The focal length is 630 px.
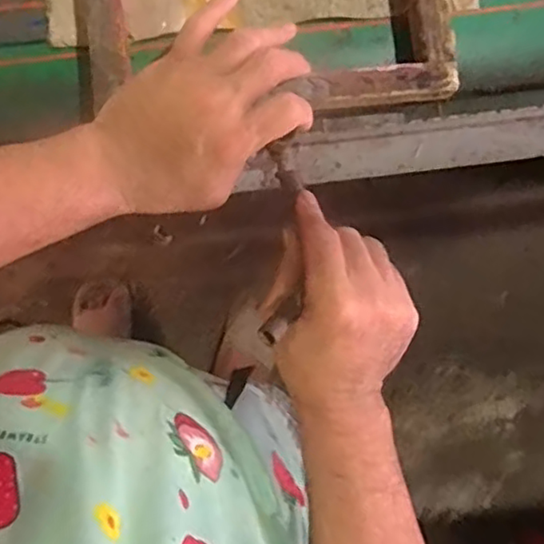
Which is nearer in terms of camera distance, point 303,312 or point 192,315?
point 303,312

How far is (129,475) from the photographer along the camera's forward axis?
34.9cm

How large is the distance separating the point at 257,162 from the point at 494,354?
1.200 meters

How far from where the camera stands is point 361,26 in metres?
0.488

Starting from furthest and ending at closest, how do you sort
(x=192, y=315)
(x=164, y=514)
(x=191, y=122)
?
(x=192, y=315) → (x=191, y=122) → (x=164, y=514)

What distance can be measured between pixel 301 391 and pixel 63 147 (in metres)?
0.222

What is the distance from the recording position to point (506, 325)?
1.502m

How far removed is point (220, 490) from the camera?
1.318 ft

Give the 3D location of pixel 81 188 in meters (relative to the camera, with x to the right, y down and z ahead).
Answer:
(-0.117, -0.052, 0.377)

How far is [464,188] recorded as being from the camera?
149.6 centimetres

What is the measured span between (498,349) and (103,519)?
1.331 meters

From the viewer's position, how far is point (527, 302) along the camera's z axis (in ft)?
4.908

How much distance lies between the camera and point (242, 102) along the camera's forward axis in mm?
394

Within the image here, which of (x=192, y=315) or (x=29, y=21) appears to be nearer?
(x=29, y=21)

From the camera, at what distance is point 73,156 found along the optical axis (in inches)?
14.92

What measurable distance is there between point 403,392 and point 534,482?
326 mm

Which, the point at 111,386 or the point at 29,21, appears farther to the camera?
the point at 29,21

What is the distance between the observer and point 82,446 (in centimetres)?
35.0

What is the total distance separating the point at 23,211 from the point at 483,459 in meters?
1.370

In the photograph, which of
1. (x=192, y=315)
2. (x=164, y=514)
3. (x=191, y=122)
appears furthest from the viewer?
(x=192, y=315)

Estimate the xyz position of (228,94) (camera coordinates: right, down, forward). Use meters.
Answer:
(-0.029, -0.115, 0.391)

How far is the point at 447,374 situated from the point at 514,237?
0.357 m

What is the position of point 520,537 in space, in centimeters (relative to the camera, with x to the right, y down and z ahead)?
(52.5, 55.0, 146.5)
